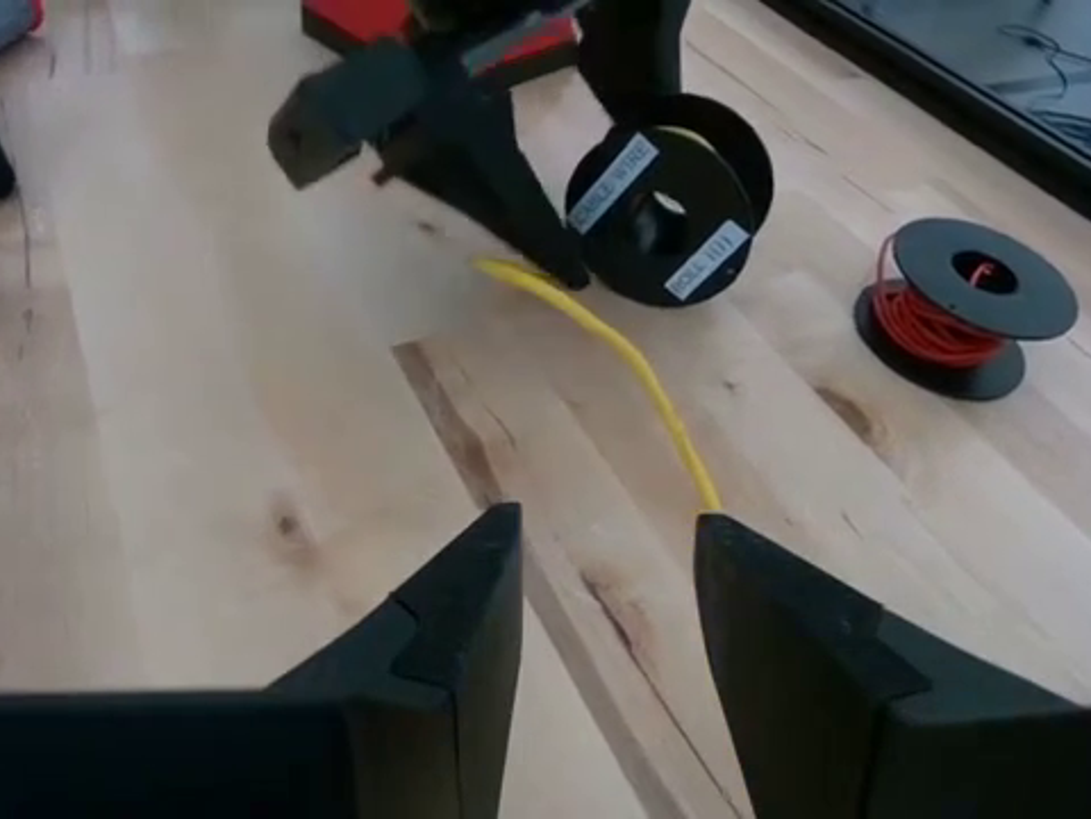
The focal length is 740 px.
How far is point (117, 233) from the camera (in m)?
0.268
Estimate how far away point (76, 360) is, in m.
0.228
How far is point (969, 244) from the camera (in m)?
0.277
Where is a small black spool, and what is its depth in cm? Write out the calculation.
Pixel: (669, 189)
Opposite edges: (601, 278), (752, 127)
Span in the image = √((752 - 601)² + (278 - 127)²) = 214 px
True span ≈ 7.5 cm
Distance from the camera = focal length × true span / span in the image = 740 × 7.5 / 214 = 25.9 cm
